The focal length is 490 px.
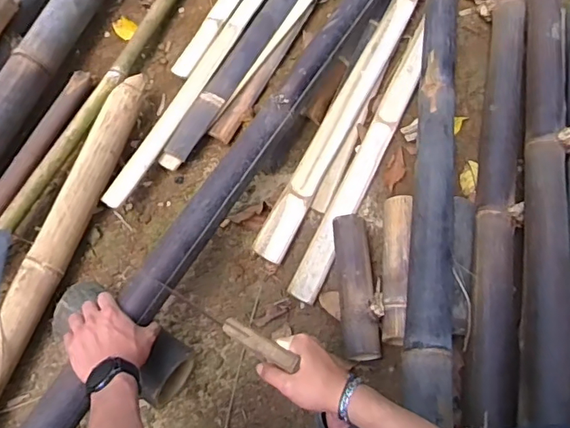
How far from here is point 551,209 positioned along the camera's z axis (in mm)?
759

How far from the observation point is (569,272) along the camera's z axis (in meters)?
0.719

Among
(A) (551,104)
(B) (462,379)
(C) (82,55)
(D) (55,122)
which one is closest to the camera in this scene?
(B) (462,379)

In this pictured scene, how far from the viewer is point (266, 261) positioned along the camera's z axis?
854mm

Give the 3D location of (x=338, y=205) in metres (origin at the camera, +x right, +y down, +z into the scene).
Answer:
(0.099, -0.016, 0.900)

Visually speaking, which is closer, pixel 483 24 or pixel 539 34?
pixel 539 34

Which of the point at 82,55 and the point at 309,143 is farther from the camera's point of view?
the point at 82,55

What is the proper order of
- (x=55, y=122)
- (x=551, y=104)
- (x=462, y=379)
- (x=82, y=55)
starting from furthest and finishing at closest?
(x=82, y=55) > (x=55, y=122) > (x=551, y=104) > (x=462, y=379)

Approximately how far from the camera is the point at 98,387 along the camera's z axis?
22.58 inches

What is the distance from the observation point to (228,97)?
0.954 m

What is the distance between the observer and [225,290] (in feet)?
2.735

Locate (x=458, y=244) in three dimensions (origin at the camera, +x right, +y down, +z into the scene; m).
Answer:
(0.282, 0.049, 0.790)

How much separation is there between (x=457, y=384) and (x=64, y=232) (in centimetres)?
68.3

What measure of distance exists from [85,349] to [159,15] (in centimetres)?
73.8

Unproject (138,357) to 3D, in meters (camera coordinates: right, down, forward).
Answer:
(-0.186, 0.182, 0.620)

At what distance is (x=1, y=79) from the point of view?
89.4 centimetres

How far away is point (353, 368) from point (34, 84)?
77.4 cm

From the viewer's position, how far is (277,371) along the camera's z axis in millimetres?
561

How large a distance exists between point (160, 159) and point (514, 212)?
0.630m

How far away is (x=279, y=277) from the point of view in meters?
0.845

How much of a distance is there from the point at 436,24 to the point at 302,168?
16.09 inches

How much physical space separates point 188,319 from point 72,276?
22.2 cm

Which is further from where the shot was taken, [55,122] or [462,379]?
[55,122]
